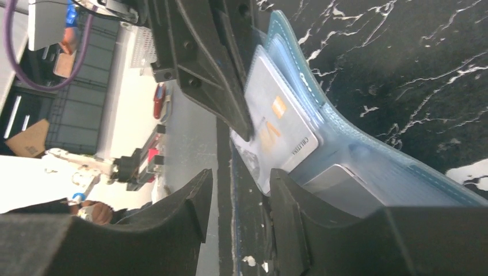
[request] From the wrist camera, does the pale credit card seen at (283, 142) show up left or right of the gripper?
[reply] right
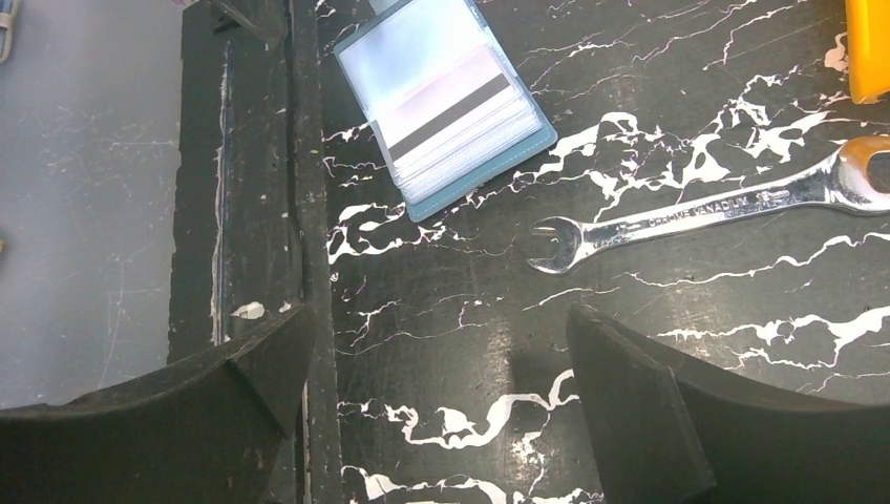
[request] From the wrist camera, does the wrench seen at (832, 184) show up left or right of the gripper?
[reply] right
